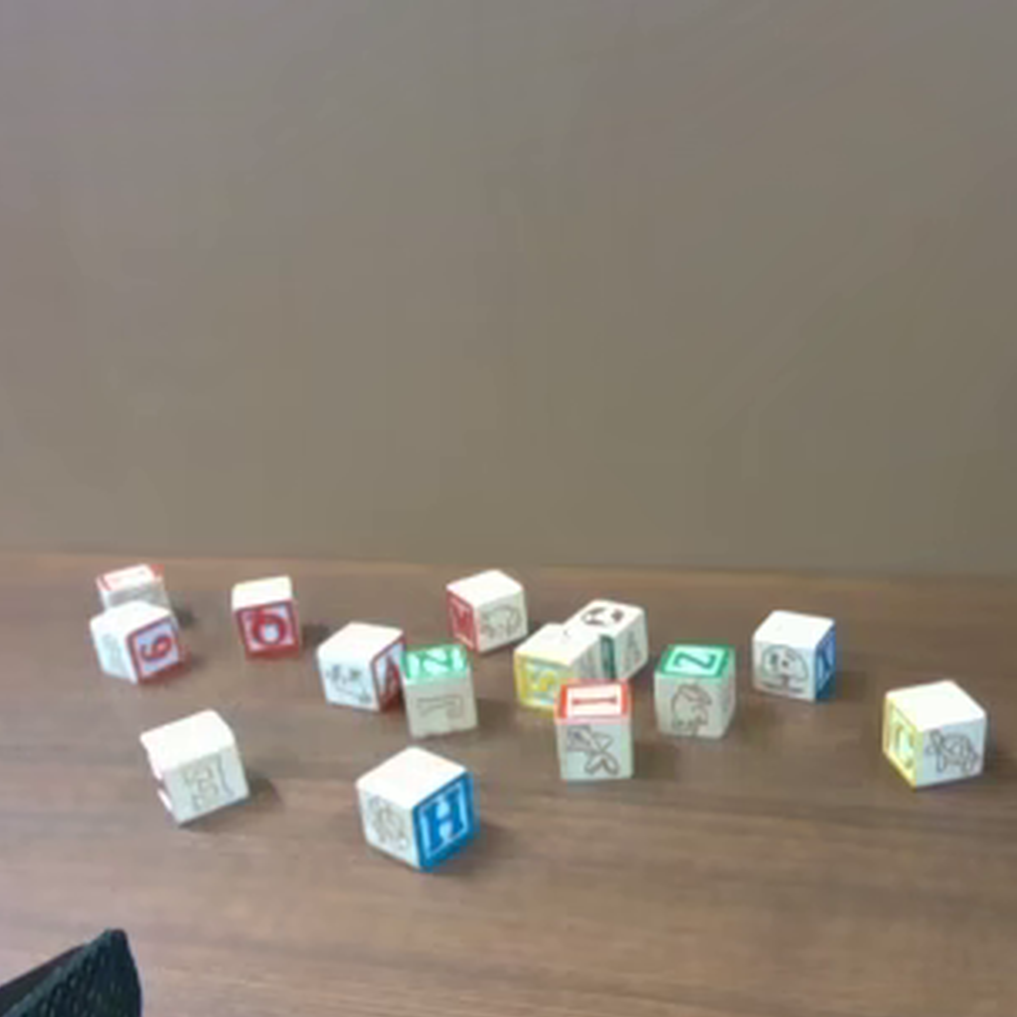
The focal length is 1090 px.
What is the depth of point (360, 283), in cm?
60.7
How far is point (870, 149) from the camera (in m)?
0.530
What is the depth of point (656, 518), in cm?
63.9
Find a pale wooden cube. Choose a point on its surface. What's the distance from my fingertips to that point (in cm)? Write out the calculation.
Where the fingertips would meet: pixel (662, 1000), depth ≈ 9.5 cm
Pale wooden cube: pixel (192, 756), depth ≈ 43.6 cm
Ahead = object depth − fingertip depth = 43.6 − 9.5 = 34.1 cm
Right of the fingertips ≈ -18.9 cm
Down from the fingertips ≈ 2.8 cm
Total distance = √(ahead² + right² + down²) = √(34.1² + (-18.9)² + 2.8²) = 39.1 cm
